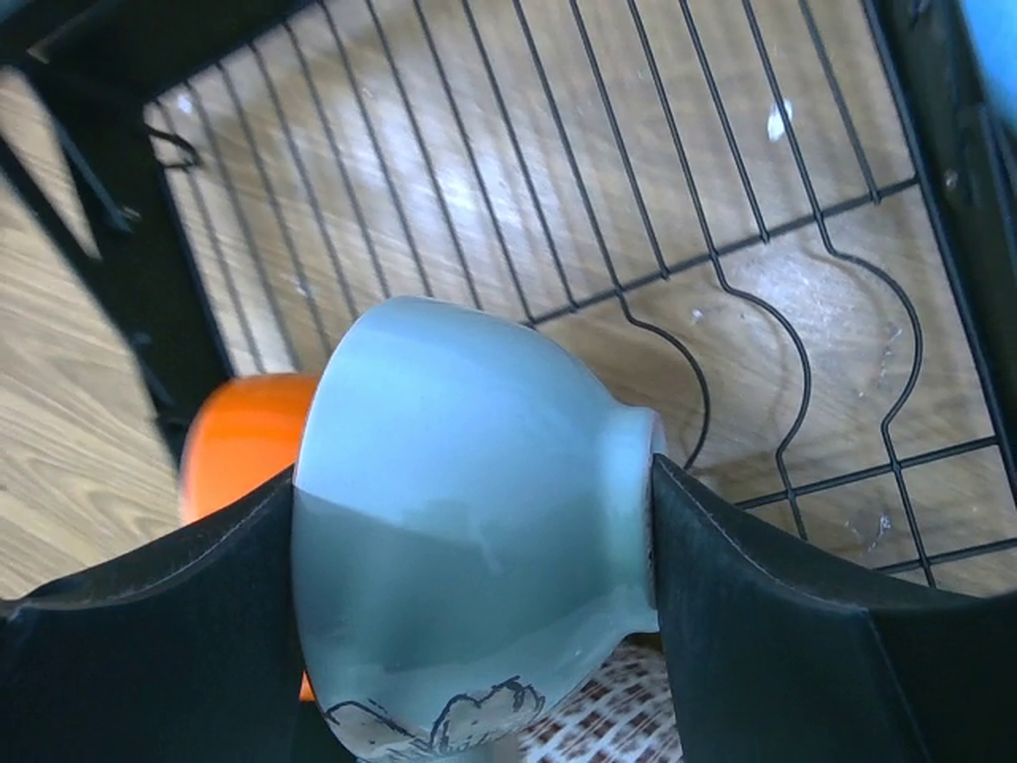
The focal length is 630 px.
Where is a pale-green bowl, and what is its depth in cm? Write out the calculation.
Location: (461, 539)
Edges: (293, 527), (649, 536)
Apparent span = sqrt((649 - 293)**2 + (536 - 527)**2) = 356 px
Real span ~ 6.9 cm
Depth = focal length * real span / apparent span = 630 * 6.9 / 356 = 12.2 cm
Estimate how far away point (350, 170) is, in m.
0.276
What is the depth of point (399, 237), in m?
0.275
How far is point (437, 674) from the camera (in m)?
0.118
